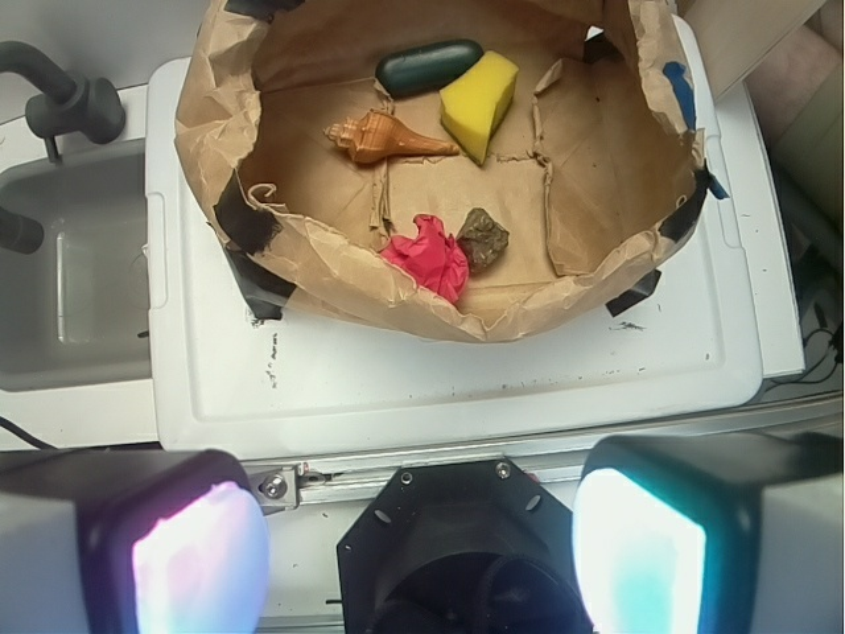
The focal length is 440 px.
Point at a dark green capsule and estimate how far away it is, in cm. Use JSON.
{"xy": [431, 66], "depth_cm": 28.4}
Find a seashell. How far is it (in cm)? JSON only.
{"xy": [387, 138], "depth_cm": 27.3}
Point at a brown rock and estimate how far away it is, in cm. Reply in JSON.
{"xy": [485, 238], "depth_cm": 26.2}
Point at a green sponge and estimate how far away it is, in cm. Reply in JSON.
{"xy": [479, 105], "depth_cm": 26.5}
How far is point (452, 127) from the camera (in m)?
0.280
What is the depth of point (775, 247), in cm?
28.9
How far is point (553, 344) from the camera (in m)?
0.285
